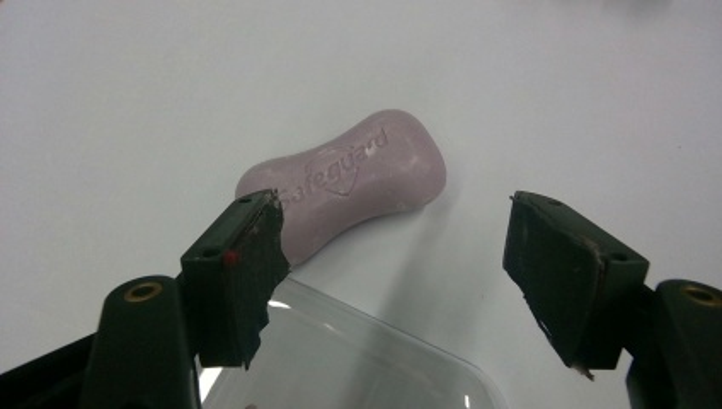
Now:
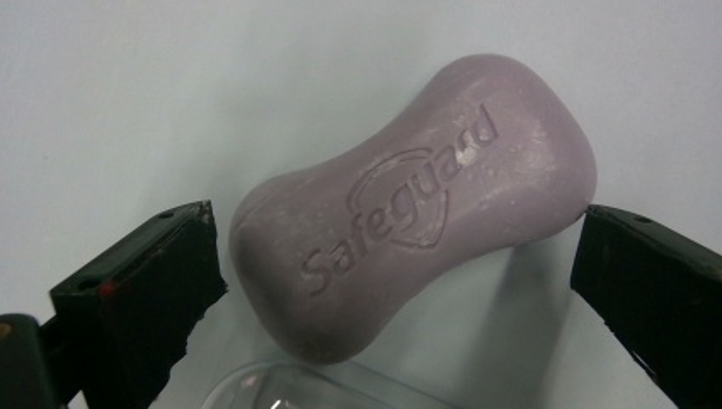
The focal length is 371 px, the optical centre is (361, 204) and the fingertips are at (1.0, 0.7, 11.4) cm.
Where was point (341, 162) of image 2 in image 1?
[305, 151]
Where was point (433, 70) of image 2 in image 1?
[363, 116]
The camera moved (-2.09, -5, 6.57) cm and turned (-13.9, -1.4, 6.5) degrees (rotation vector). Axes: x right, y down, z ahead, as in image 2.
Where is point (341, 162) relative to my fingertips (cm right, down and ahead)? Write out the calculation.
In image 1: (305, 151)
Lens distortion: small
With the camera's turn undone = (305, 151) rotated by (13.9, 1.4, -6.5) degrees = (300, 61)
Disparity in y = 61 - 162 = -101 px
Pixels from centre = 61 - 204 = -143 px
Depth = (focal length * move down - pixels from centre * move ahead) / disparity = (371 * (-5) - (-143) * 6.57) / (-101) = (-1855 - (-939.51)) / (-101) = -915.49 / (-101) = 9.1 cm
Right of the camera = (x - centre x) * depth / focal length = (341 - 361) * 9.1 / 371 = -0.5 cm
Down from the camera = (y - centre y) * depth / focal length = (162 - 204) * 9.1 / 371 = -1.0 cm
From the fingertips = (right, down, depth) - fingertips = (-0.5, -1.0, 9.1) - (1.0, 0.7, 11.4) = (-1.5, -1.7, -2.3) cm
Between the fingers? no
